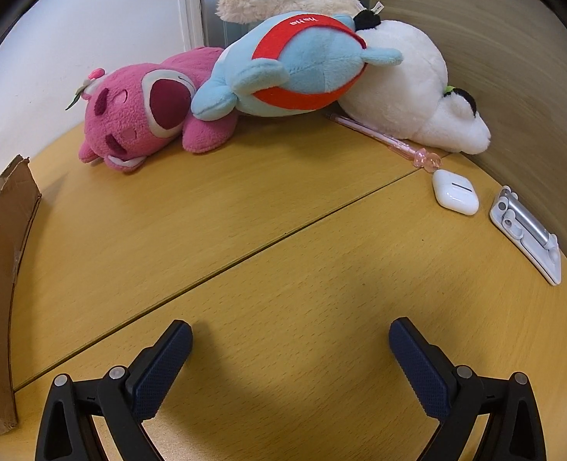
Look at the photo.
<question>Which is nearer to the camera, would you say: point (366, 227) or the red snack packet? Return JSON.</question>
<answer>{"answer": null}</answer>
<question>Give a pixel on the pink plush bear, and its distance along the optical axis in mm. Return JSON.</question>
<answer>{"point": [141, 114], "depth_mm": 173}</answer>
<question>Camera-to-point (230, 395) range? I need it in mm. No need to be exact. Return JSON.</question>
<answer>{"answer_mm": 88}</answer>
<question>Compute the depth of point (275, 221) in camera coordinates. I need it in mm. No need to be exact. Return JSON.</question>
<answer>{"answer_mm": 158}</answer>
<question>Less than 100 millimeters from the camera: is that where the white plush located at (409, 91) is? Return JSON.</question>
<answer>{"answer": false}</answer>
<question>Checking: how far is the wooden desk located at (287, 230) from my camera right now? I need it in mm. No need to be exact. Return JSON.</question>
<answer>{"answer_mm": 152}</answer>
